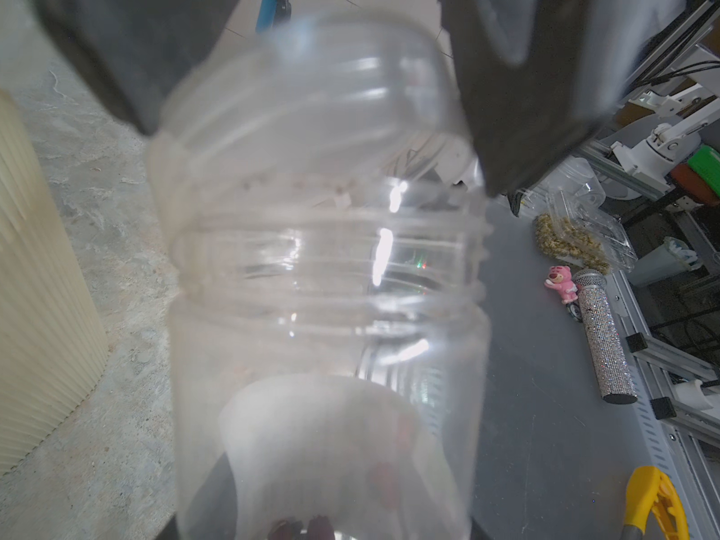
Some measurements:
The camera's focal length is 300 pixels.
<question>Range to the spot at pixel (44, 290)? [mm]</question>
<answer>156 mm</answer>
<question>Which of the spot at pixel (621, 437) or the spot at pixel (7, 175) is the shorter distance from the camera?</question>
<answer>the spot at pixel (7, 175)</answer>
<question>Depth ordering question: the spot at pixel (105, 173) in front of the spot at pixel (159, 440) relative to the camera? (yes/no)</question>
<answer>no</answer>
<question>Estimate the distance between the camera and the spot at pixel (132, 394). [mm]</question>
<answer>252 mm</answer>
